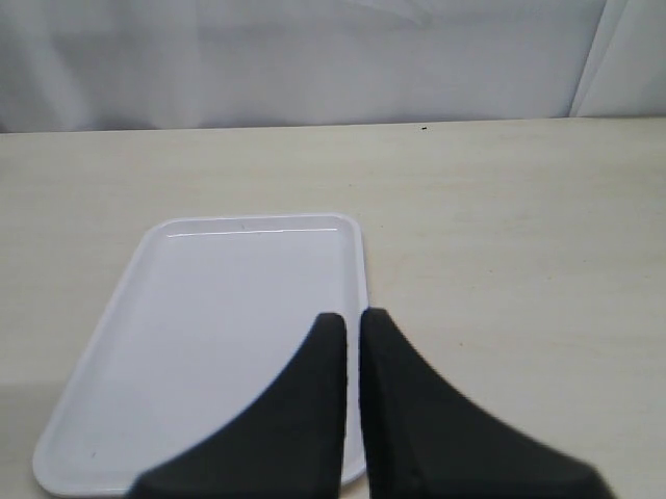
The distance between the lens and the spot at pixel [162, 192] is 21in.
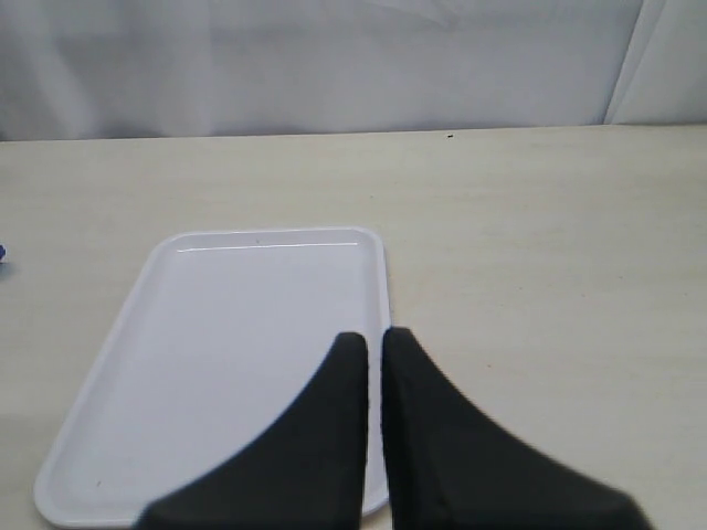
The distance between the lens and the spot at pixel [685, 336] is 14in.
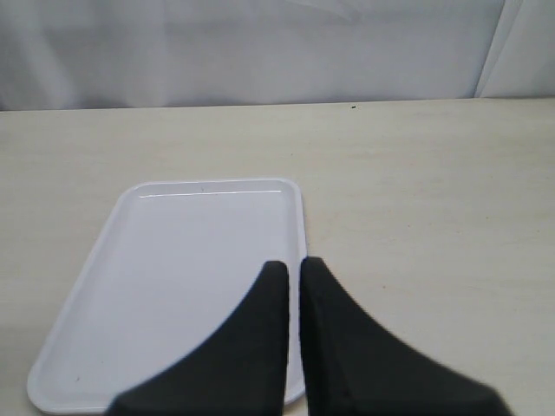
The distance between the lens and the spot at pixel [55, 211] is 18in.
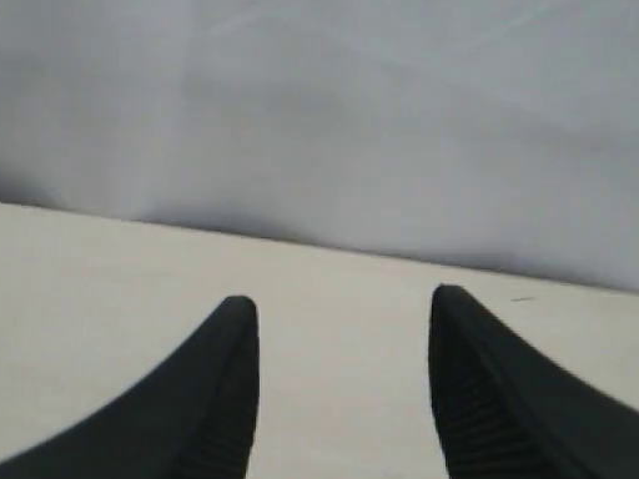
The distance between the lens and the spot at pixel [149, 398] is 3in.
